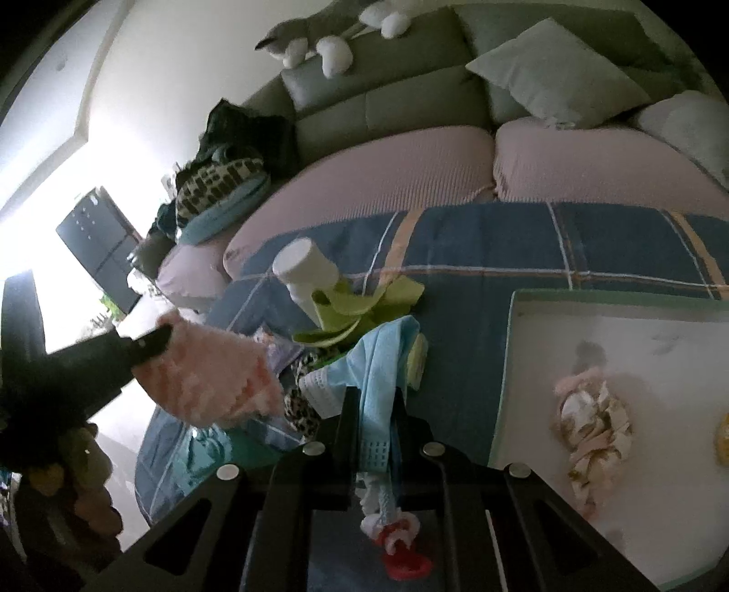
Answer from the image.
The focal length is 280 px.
The direct distance between the screw cap at column 305, row 269 and the folded lime-green cloth at column 365, row 310 works out to 6.9cm.
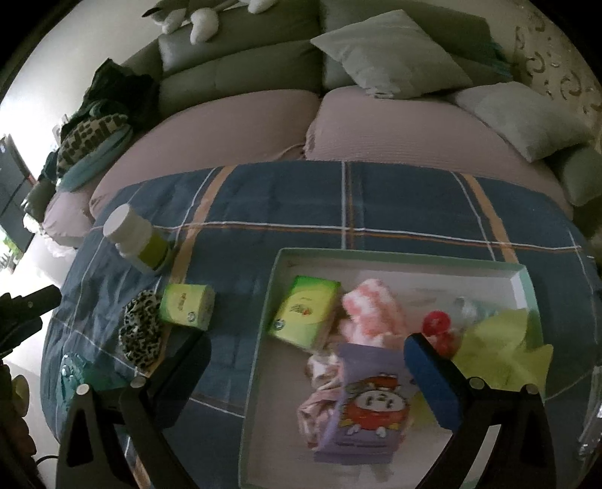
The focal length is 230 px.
The direct distance between the pack at column 187, row 306 and the scrunchie at column 142, row 330 works out to 6.7cm.
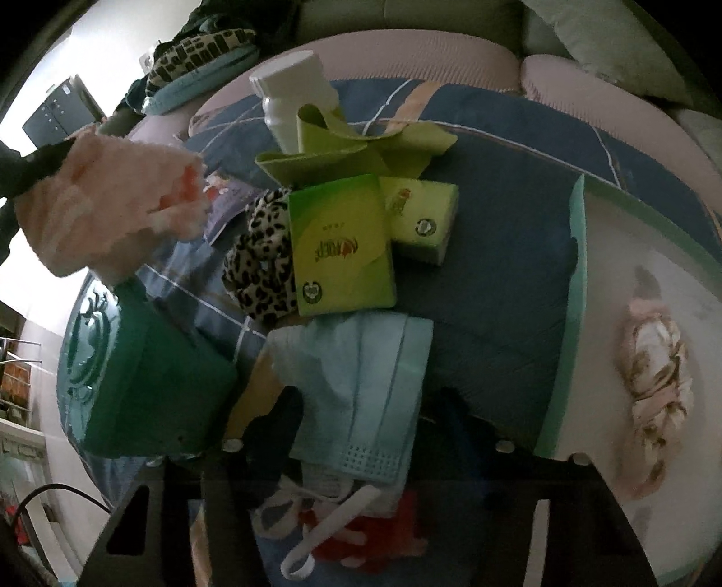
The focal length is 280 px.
The direct distance between the green strap at column 342, row 144 and pixel column 468, row 351 works out to 13.6cm.
